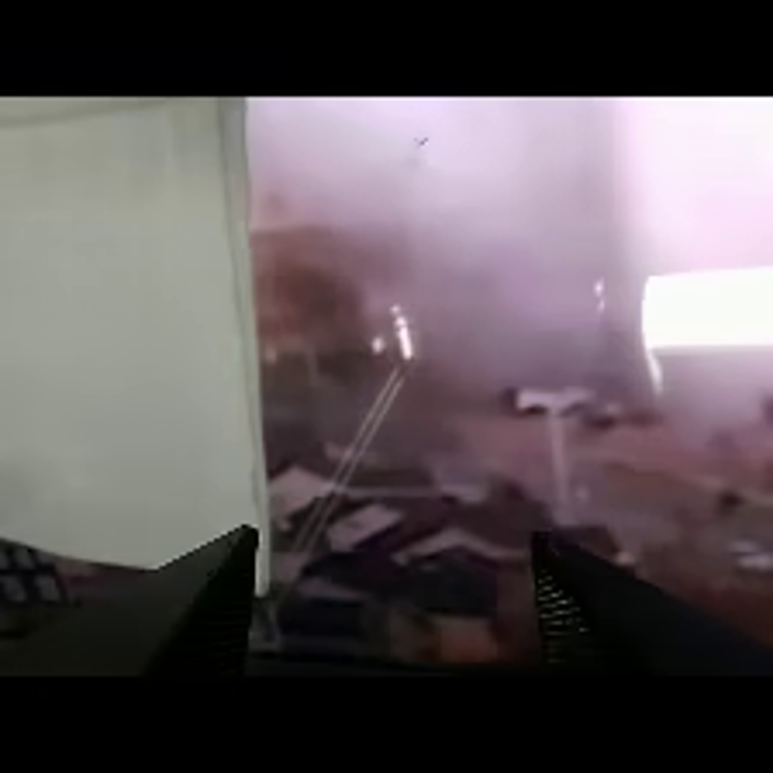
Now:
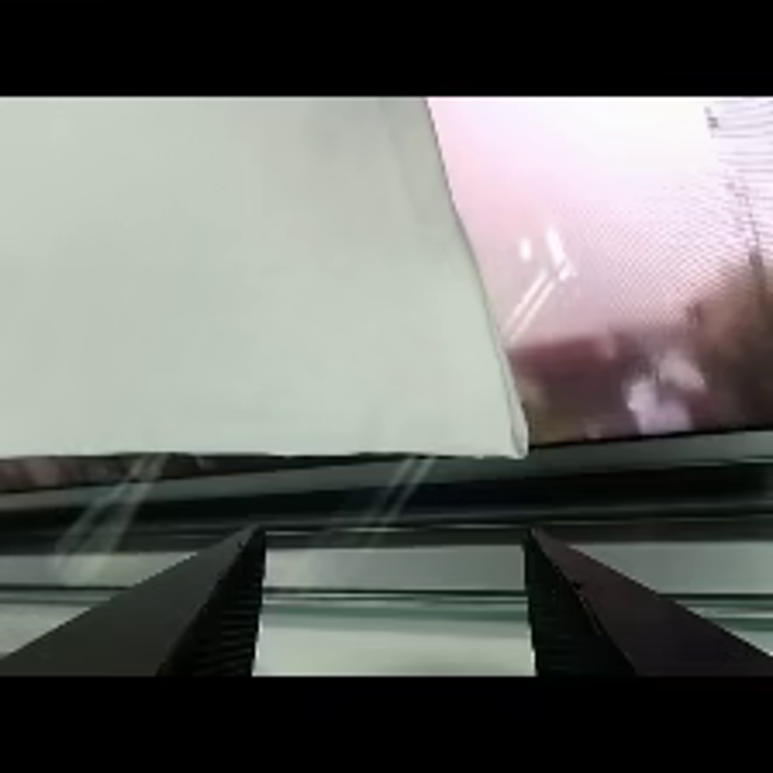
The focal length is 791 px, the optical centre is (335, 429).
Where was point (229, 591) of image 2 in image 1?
on the gripper
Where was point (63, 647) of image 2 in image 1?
on the gripper
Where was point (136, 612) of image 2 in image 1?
on the gripper
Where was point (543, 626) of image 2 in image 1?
on the gripper
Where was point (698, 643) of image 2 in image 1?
on the gripper
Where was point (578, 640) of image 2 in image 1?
on the gripper
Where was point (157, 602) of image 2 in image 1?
on the gripper
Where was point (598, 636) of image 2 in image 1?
on the gripper
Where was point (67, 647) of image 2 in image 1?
on the gripper
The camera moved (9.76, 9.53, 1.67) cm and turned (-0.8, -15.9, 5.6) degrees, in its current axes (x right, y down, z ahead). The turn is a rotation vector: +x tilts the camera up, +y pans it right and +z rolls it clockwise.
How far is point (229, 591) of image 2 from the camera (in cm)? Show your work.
In image 1: it moves with the camera, so can't triangulate
Depth by eye ≈ 13.8 cm
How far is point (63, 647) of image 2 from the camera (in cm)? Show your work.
In image 1: it moves with the camera, so can't triangulate
Depth by eye ≈ 10.5 cm
